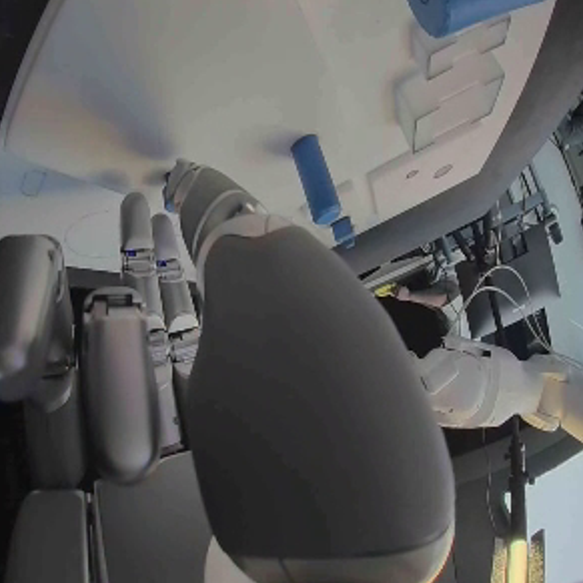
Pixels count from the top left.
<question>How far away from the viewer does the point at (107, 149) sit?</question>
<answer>approximately 9.4 centimetres</answer>
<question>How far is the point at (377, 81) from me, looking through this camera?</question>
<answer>approximately 13.2 centimetres</answer>
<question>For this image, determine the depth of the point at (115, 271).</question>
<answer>approximately 22.3 centimetres</answer>
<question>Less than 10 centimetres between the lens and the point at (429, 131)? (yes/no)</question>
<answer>no</answer>
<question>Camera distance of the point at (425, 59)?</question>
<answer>approximately 11.2 centimetres</answer>
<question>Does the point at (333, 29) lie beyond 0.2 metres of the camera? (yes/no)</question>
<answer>no</answer>
